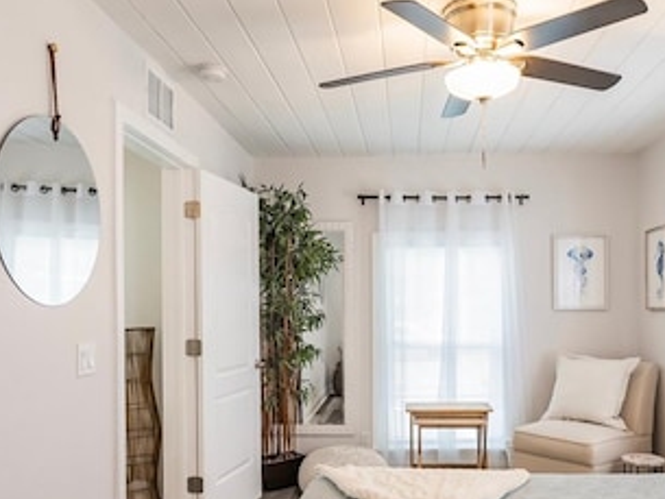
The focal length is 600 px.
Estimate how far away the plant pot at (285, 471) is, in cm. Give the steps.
Endpoints: (261, 467), (300, 467)
Actual span ≈ 28.7 cm
Span in the image = 300 - 261 = 39 px
Distance = focal length * actual span / span in the image = 600 * 28.7 / 39 = 441.5 cm
